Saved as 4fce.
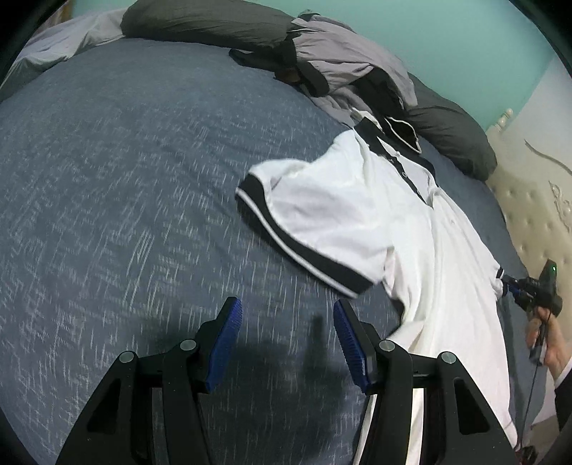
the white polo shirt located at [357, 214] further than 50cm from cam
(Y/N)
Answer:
N
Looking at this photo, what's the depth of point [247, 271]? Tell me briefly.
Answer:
Roughly 14.4cm.
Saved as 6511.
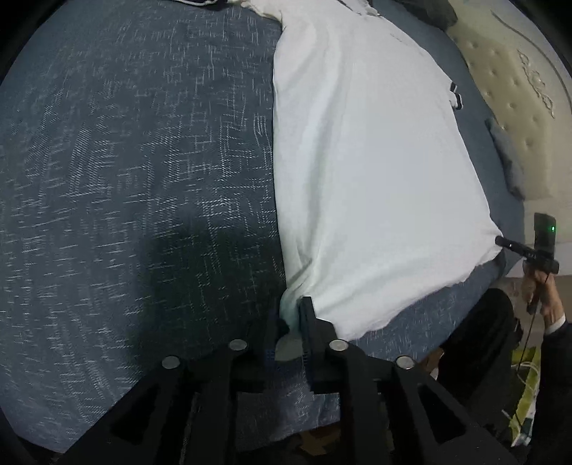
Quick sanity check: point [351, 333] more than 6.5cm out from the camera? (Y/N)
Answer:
Y
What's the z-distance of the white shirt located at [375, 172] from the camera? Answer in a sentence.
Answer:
I'd estimate 18.7cm.
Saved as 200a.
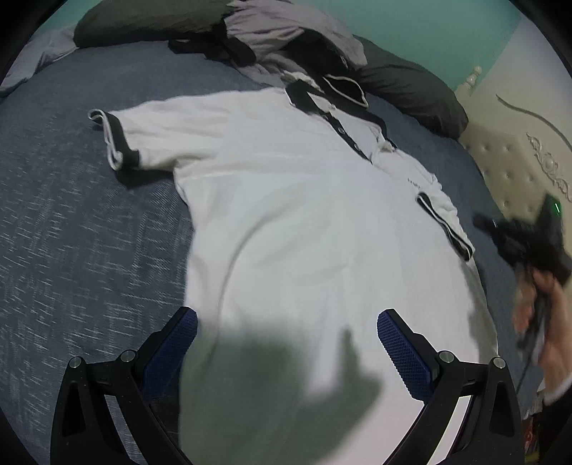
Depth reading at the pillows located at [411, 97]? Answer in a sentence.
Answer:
The camera is 66.0cm from the pillows located at [411, 97].
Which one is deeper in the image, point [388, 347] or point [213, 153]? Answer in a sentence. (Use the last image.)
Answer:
My answer is point [213, 153].
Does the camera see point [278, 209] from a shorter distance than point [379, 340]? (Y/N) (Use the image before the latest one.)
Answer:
Y
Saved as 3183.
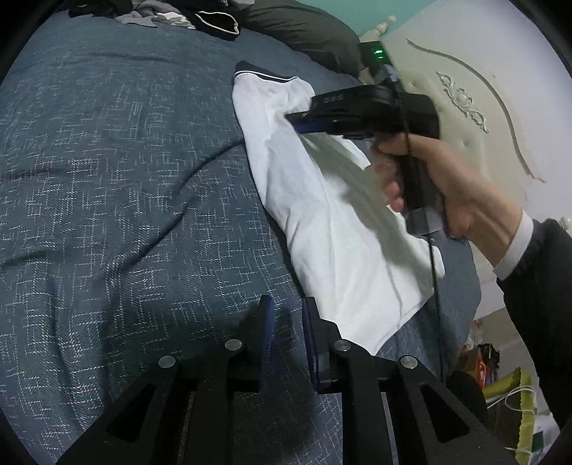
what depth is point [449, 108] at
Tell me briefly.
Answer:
Estimated at 64.0cm.
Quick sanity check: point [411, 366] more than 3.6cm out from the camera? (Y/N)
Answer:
Y
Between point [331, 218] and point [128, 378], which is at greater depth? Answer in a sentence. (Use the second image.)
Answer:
Point [331, 218] is deeper.
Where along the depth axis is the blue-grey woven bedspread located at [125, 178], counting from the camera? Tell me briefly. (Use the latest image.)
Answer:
11.6cm from the camera.
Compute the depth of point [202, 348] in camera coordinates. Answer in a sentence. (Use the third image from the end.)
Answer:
It's about 12.1cm away.
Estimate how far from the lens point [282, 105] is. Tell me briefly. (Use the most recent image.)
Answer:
Depth: 24.6cm.
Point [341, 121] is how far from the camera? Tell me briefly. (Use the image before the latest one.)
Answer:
35.9cm from the camera.
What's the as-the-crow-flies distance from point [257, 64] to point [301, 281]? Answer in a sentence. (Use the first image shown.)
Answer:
The distance is about 56.4cm.
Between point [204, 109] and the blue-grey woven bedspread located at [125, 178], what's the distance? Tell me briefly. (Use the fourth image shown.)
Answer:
Around 12.1cm, point to point.
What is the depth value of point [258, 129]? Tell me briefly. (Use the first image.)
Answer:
About 24.9cm from the camera.
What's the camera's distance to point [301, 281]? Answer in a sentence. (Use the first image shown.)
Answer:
Point [301, 281] sits about 15.6cm away.
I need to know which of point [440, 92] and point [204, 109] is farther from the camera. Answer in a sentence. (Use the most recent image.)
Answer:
Point [440, 92] is farther.
